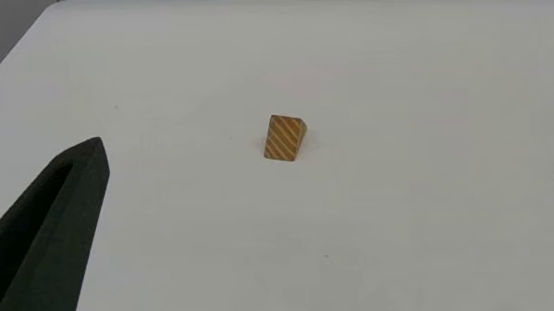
Give me the depth of the surface at (318, 71).
a) 0.581 m
b) 1.169 m
a
Depth check: which is nearer the camera, the surface at (4, 164) or the surface at (144, 99)?
a) the surface at (4, 164)
b) the surface at (144, 99)
a
What is the distance between the camera and the surface at (134, 198)?
a) 0.438 m
b) 3.273 m
c) 1.674 m
d) 0.857 m
a
From the camera, how far is the surface at (334, 198)?
a) 0.098 m
b) 0.430 m
c) 0.205 m
b
Depth comparison between the surface at (399, 217) and the surface at (53, 191): which is farther?
a) the surface at (53, 191)
b) the surface at (399, 217)
b
How far apart, point to point, are the surface at (134, 198) and the surface at (334, 198)?
a) 0.067 m
b) 0.032 m
c) 0.308 m
d) 0.144 m
d
